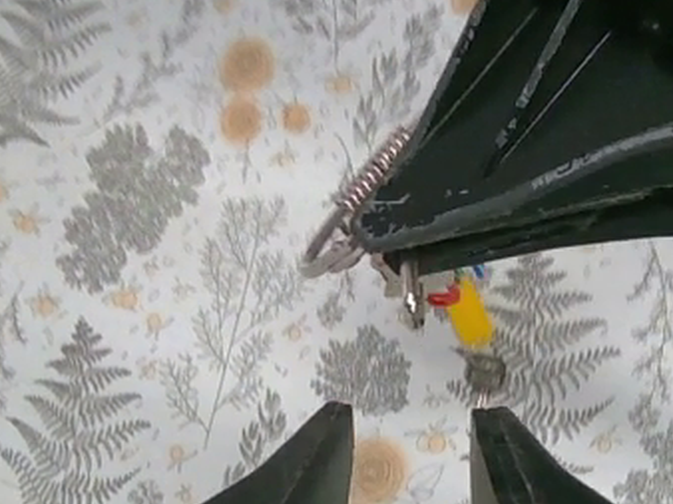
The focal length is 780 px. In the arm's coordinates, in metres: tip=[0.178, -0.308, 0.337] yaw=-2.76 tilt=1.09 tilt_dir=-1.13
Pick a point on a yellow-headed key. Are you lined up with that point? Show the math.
Yellow-headed key: pixel (474, 331)
Going straight down, the gripper lands at: (469, 466)
Gap right in the image ≈ 0.005 m
Gap up in the image ≈ 0.081 m
Image right, in the arm's axes = (cos(yaw), sin(yaw)) = (cos(-2.76), sin(-2.76)) = (-0.928, -0.372)
Image up, in the arm's axes = (-sin(yaw), cos(yaw)) = (0.372, -0.928)
Move = gap right * image right + gap up * image up = 0.005 * (-0.928, -0.372) + 0.081 * (0.372, -0.928) = (0.025, -0.077) m
Goal = tip + move = (0.178, -0.308) + (0.025, -0.077) = (0.203, -0.385) m
Distance to move = sqrt(0.025^2 + (-0.077)^2) = 0.081 m
Lined up (within 0.02 m)? 0.081 >= 0.02, so no
